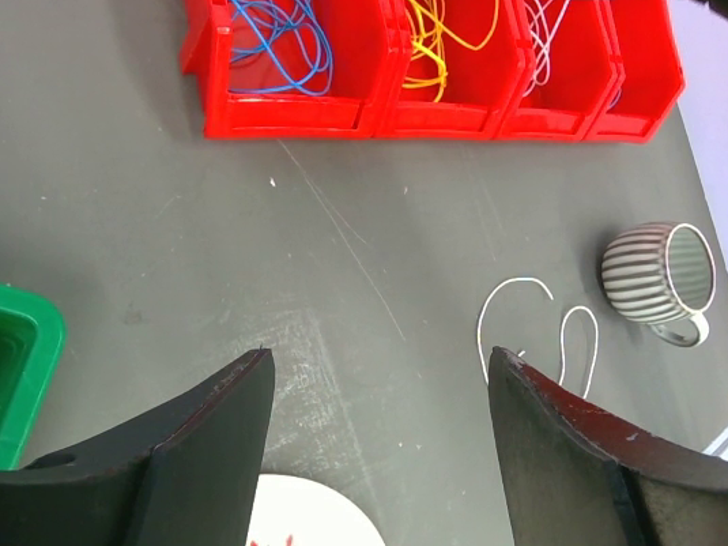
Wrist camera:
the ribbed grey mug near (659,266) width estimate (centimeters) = 11
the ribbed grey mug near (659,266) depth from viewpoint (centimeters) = 48
